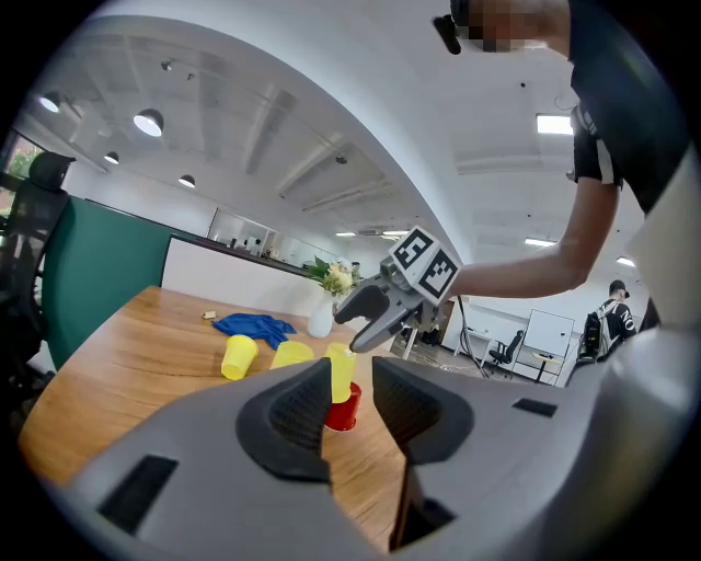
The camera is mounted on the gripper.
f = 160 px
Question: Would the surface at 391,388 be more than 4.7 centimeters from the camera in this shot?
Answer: yes

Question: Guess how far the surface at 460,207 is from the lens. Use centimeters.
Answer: 249.2 centimeters, roughly.

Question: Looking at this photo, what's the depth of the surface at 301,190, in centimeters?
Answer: The depth is 458.5 centimeters.

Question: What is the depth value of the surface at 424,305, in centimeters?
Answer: About 20.7 centimeters.

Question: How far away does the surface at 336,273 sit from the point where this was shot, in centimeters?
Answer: Estimated at 61.5 centimeters.

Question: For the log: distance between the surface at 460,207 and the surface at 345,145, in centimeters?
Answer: My estimate is 239.2 centimeters.

